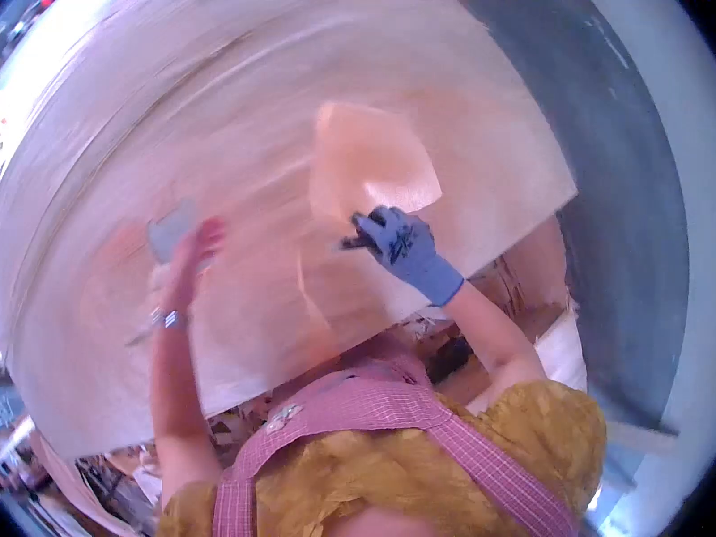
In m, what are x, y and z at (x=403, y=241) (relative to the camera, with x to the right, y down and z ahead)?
(0.063, -0.037, 0.375)

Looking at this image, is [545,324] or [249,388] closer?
[249,388]

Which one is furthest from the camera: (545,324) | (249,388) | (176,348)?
(545,324)

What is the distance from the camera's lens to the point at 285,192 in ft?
1.646

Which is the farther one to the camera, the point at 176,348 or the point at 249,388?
the point at 249,388

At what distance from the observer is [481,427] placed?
0.735ft

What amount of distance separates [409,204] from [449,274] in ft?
0.555

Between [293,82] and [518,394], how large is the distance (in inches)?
25.36

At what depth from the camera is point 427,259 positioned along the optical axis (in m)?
0.394

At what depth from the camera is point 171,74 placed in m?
0.392

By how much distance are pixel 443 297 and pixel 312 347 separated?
1.028ft

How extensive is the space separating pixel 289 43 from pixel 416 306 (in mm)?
647

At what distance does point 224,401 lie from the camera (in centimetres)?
55.1

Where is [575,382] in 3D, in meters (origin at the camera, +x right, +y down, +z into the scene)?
(1.109, 0.589, 0.979)

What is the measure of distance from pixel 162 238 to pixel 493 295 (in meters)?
1.595

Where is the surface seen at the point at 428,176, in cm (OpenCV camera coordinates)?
(13.5, -17.2, 48.9)

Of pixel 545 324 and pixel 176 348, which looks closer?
pixel 176 348

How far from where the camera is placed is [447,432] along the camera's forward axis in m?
0.218

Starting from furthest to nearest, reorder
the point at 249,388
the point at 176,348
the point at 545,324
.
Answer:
the point at 545,324
the point at 249,388
the point at 176,348

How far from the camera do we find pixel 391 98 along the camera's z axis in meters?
0.487

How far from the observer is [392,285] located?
0.569 metres

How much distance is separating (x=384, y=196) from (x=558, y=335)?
1.118 meters

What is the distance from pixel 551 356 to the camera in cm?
96.5
